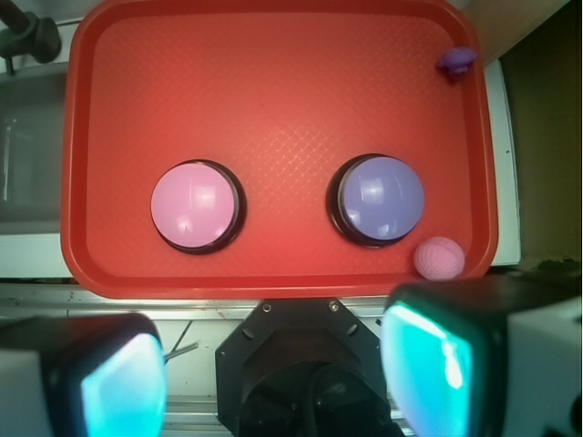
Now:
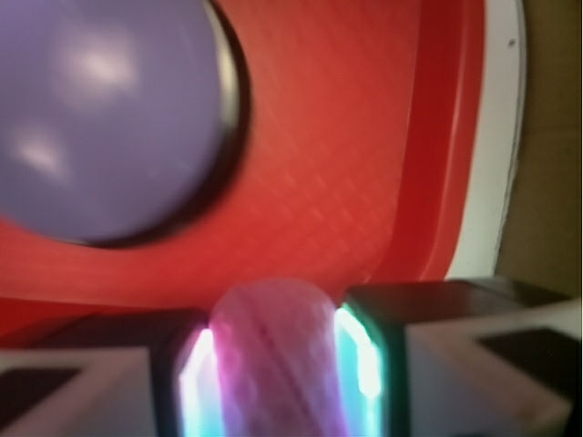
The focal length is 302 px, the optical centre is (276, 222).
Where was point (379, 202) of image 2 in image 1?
[463, 225]
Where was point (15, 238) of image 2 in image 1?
[331, 251]
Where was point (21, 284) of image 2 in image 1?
[332, 269]
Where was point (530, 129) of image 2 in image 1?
[522, 186]
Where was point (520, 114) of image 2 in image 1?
[516, 180]
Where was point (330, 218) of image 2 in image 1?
[444, 233]
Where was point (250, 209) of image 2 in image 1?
[415, 232]
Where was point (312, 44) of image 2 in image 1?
[430, 171]
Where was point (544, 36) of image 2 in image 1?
[521, 147]
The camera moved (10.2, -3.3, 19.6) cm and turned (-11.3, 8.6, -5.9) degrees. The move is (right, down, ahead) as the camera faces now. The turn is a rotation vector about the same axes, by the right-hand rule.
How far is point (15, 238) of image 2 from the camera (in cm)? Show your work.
Same point in image 1: (331, 251)
Lens distortion: too large to triangulate
Depth by eye: about 10.0 cm
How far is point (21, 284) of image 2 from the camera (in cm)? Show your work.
Same point in image 1: (332, 269)
Lens distortion: too large to triangulate
Depth by eye: about 10.4 cm
